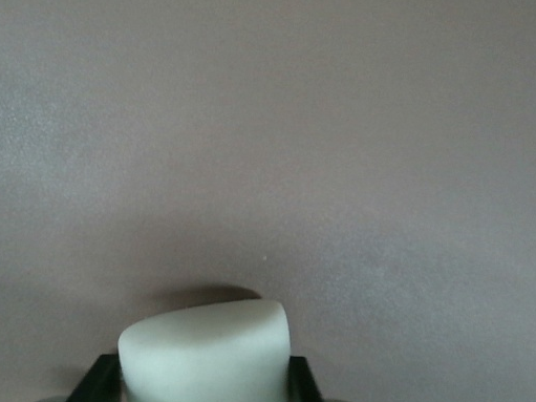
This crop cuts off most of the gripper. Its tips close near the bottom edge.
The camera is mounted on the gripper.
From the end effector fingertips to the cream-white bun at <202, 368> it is 0.041m.
